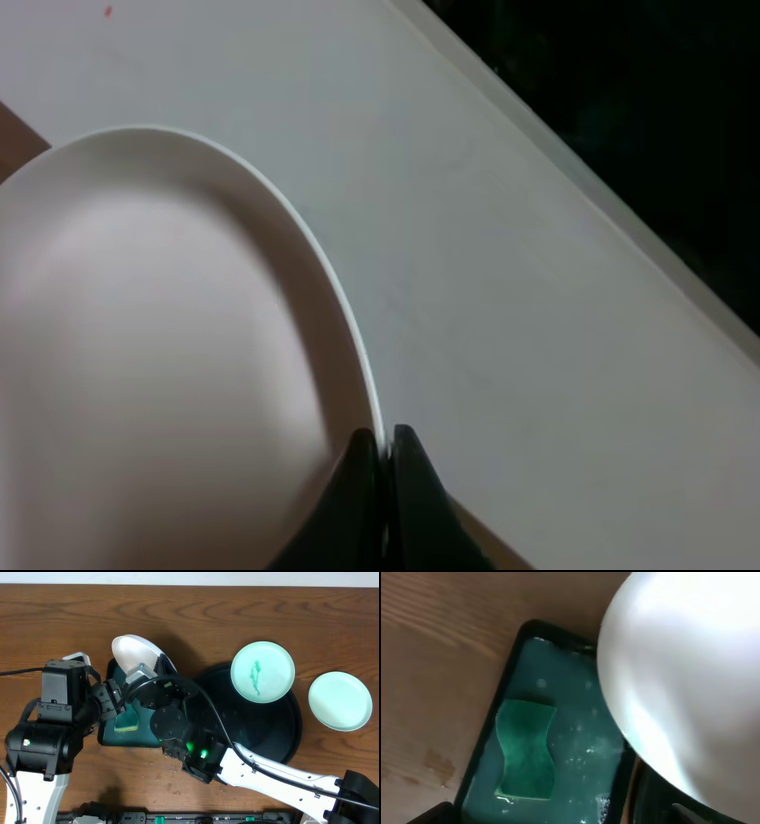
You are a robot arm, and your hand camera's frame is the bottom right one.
The distance from the gripper fingertips to the sponge @ (525, 748) is what? Measure in millimetres.
230 millimeters
